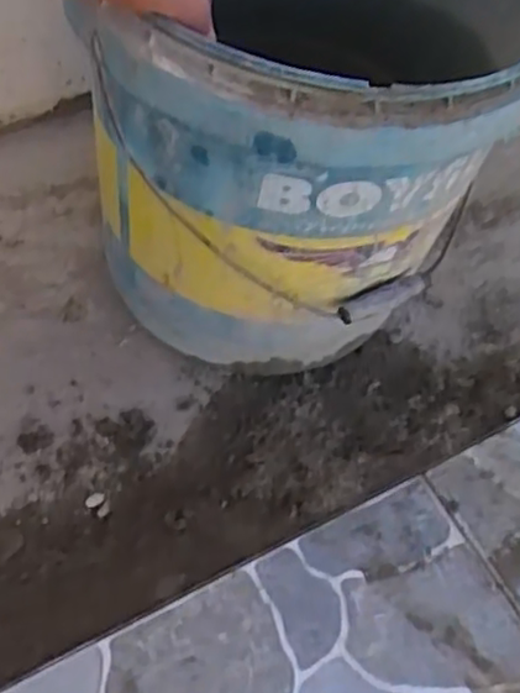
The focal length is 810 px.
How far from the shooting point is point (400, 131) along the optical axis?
0.412m

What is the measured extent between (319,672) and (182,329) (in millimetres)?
261

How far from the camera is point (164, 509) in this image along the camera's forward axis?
59.3 cm

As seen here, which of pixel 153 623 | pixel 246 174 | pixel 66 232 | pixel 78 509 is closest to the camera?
pixel 246 174

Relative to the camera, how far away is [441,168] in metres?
0.475

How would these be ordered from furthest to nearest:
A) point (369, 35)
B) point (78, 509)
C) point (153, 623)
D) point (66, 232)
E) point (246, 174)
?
point (66, 232) → point (369, 35) → point (78, 509) → point (153, 623) → point (246, 174)

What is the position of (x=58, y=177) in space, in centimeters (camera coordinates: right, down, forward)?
(-19.9, -16.7, 77.5)

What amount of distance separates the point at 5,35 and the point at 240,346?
37.7 centimetres

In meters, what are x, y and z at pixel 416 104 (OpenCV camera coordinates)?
(0.078, -0.122, 0.404)

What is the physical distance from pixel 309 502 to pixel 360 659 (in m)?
0.111

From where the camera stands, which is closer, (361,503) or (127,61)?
(127,61)

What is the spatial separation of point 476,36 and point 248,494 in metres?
0.371

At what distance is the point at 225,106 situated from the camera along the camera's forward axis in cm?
40.9

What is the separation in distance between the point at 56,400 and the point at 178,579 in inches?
6.91

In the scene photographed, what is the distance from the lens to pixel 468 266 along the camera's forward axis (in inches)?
30.95

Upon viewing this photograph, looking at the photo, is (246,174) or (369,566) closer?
(246,174)

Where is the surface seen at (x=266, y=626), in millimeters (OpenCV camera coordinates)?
(3, 183, 542)

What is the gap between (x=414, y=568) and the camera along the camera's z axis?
582 mm

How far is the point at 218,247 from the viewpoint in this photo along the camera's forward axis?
0.510 meters

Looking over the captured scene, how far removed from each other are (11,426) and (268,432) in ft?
0.661

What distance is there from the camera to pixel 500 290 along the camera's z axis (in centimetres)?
77.4

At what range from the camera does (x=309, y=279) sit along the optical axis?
542mm

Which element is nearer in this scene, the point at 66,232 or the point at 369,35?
the point at 369,35
